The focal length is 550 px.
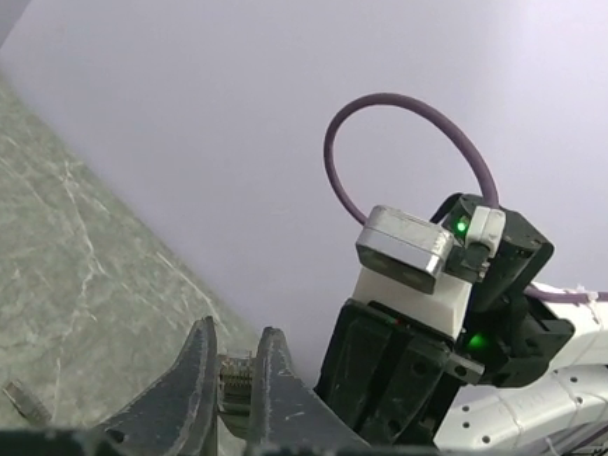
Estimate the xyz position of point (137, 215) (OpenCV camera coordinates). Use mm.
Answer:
(-256, -19, 834)

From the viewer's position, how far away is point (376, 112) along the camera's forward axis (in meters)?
0.767

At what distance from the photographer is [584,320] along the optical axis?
43.7 centimetres

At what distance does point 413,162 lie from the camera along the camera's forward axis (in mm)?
772

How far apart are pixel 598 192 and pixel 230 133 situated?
0.502 m

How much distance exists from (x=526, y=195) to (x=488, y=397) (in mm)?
324

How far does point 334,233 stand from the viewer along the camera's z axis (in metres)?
0.804

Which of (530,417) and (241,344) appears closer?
(241,344)

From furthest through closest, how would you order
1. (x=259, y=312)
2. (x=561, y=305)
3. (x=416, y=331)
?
(x=259, y=312), (x=561, y=305), (x=416, y=331)

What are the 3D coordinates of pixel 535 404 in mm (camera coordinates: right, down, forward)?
(221, 169, 525)

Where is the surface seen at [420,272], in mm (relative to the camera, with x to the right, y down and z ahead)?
(55, 21, 261)

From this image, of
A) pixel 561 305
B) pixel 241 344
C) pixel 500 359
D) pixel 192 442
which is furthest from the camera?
pixel 561 305

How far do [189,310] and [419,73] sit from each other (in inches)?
17.04

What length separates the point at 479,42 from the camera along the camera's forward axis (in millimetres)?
734

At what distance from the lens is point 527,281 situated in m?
0.364

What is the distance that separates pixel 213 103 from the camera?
31.23 inches

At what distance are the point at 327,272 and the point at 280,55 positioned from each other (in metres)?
0.312

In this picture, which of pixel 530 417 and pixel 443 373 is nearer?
pixel 443 373

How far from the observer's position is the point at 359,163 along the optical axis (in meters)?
0.782

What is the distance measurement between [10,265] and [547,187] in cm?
65.7

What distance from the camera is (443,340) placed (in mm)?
287

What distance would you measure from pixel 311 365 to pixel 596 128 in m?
0.508

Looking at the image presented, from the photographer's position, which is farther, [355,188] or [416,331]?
[355,188]
